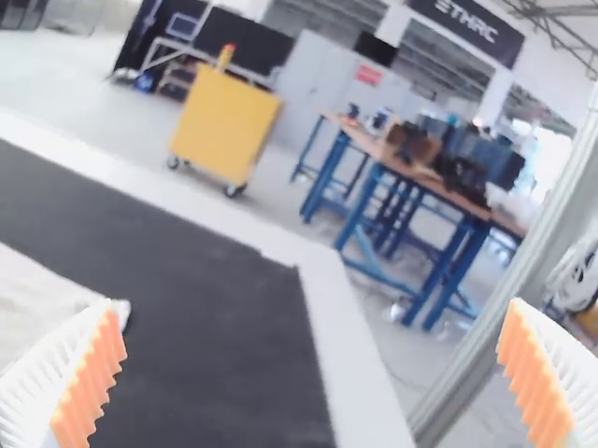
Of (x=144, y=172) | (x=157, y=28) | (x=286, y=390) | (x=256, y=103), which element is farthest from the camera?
(x=157, y=28)

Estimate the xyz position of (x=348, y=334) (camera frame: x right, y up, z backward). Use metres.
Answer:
(0.067, -0.156, -0.795)

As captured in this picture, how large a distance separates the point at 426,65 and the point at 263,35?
247.4 centimetres

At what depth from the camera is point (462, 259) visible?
324.0 centimetres

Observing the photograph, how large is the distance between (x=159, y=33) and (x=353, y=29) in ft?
9.23

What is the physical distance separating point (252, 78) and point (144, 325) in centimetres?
607.6

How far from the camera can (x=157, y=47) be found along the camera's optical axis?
5.75 metres

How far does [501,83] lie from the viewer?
6.78m

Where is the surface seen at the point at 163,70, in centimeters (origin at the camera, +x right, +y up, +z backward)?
(-173.6, 200.4, -575.6)

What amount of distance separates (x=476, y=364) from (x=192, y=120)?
9.882ft

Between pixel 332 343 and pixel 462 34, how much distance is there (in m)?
7.28

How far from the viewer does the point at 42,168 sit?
78.5 centimetres

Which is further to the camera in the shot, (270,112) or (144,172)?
(270,112)

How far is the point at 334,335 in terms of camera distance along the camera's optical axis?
76.3 centimetres

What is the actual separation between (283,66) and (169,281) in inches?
237.45

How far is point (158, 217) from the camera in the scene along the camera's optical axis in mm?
853

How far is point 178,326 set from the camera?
57.3 centimetres

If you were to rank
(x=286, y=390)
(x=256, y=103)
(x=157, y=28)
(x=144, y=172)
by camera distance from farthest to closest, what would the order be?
(x=157, y=28)
(x=256, y=103)
(x=144, y=172)
(x=286, y=390)

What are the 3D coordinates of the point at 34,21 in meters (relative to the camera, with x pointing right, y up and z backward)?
(-4.105, 3.242, -6.026)

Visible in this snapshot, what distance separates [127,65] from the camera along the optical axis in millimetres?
5831

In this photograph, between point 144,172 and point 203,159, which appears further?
point 203,159

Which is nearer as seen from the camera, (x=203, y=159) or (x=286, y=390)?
(x=286, y=390)

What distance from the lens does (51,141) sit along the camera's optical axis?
37.01 inches
